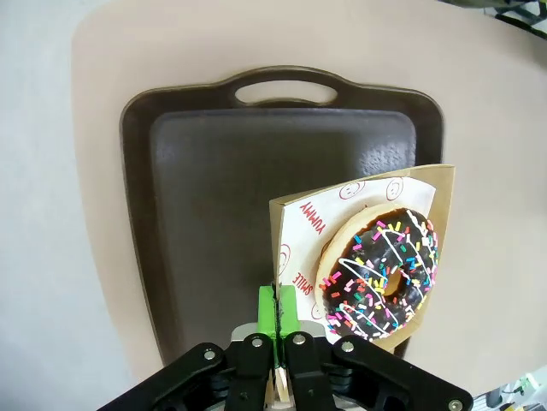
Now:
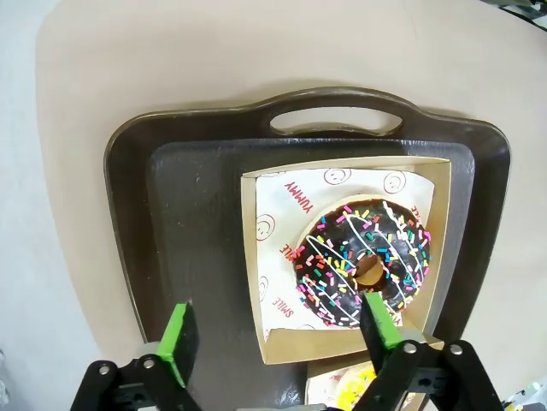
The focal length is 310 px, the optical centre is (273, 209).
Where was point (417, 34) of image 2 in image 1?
[355, 27]
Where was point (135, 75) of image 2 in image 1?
[143, 66]
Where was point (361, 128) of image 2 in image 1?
[306, 100]
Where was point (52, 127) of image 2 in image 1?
[81, 102]
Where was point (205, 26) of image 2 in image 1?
[193, 31]
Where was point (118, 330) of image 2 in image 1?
[118, 269]
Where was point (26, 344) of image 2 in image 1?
[39, 291]
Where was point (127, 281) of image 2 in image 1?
[128, 215]
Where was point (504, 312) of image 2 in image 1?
[473, 282]
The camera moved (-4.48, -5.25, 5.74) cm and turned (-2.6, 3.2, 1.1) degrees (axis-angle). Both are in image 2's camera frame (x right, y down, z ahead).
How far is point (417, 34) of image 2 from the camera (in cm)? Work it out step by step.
Same point in image 1: (355, 27)
Lens distortion: too large to triangulate
Depth by eye ~ 17.9 cm
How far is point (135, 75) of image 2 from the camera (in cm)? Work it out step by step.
Same point in image 1: (143, 66)
Lens distortion: too large to triangulate
Depth by eye ~ 17.4 cm
